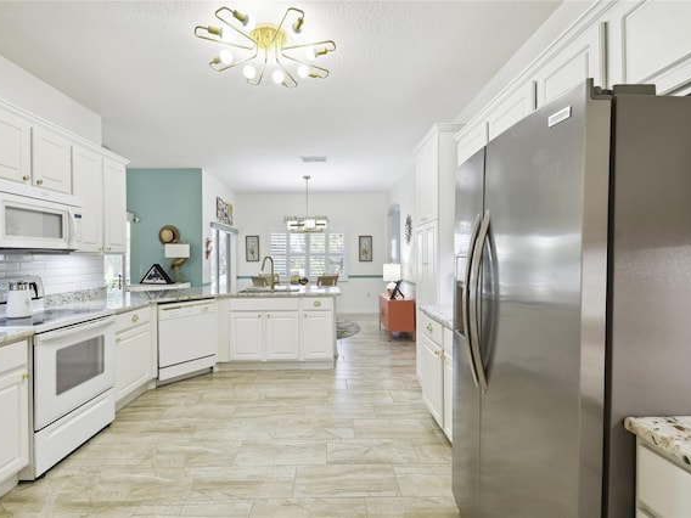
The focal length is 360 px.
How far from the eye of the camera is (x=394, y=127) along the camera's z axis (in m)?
4.03

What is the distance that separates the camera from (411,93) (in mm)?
3186

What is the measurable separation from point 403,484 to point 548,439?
4.38 feet

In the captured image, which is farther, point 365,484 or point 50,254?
point 50,254

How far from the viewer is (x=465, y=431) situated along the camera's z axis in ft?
5.36

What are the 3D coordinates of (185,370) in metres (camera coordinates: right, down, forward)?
(-1.69, 1.17, 3.73)

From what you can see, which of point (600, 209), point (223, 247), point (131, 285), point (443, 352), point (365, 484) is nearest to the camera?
point (600, 209)

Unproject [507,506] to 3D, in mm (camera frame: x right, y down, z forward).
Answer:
(547, 837, 1234)

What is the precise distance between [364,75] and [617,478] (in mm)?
2833

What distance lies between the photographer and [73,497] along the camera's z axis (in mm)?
1930

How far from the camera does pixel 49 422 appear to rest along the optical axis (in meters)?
2.10

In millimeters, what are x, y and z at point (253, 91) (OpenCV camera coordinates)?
(-798, -1448, 3090)

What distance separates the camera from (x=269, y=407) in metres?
3.10

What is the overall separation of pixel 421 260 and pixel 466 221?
6.98ft

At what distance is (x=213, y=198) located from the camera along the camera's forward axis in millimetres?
6366

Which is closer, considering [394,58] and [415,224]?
[394,58]

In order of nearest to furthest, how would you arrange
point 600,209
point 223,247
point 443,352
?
point 600,209 → point 443,352 → point 223,247

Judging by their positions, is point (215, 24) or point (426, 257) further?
point (426, 257)

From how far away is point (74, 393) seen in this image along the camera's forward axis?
7.59 ft

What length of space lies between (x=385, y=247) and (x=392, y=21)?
6.46 m

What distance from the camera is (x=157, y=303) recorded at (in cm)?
352

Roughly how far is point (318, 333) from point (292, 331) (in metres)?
0.29

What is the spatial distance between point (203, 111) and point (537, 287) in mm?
3469
